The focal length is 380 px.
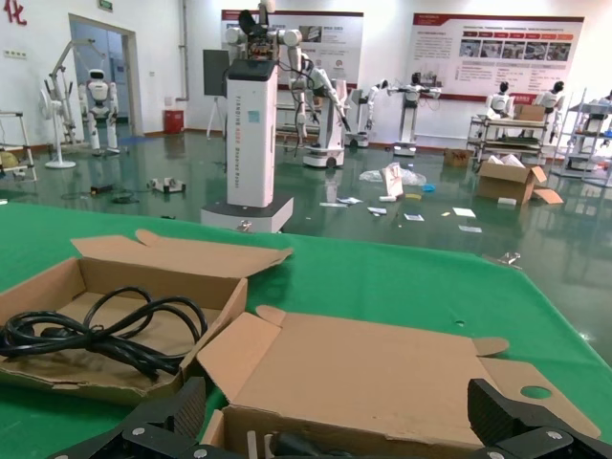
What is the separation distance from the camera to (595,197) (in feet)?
17.04

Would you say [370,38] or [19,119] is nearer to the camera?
[19,119]

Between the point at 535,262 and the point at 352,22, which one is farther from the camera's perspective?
the point at 352,22

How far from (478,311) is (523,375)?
6.53 inches

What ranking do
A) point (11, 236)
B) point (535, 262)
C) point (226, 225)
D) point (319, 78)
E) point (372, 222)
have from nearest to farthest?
point (11, 236), point (226, 225), point (535, 262), point (372, 222), point (319, 78)

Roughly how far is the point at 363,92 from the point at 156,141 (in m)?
3.99

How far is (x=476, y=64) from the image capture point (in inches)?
252.60

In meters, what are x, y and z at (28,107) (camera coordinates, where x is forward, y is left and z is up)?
(4.944, 3.737, 1.657)

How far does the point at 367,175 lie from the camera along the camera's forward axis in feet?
17.97

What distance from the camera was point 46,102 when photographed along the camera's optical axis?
507.6 cm

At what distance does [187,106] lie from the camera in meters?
7.33

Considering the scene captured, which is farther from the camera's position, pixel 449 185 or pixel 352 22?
pixel 352 22

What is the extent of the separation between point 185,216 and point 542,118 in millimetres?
5704

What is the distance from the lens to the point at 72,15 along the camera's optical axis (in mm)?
5305

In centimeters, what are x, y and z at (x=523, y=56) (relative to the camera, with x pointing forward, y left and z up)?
(623.1, -362.3, 294.0)

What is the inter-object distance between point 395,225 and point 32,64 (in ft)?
16.88

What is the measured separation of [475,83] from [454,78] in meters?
0.37

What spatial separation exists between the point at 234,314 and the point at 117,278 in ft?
0.64

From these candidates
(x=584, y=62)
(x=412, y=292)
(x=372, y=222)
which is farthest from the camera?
(x=584, y=62)

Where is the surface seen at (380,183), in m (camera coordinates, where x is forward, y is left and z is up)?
(5.176, -0.993, 0.669)

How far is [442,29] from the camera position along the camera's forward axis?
6.38 m

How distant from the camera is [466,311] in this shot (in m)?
0.55

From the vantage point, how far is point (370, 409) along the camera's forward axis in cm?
30.3
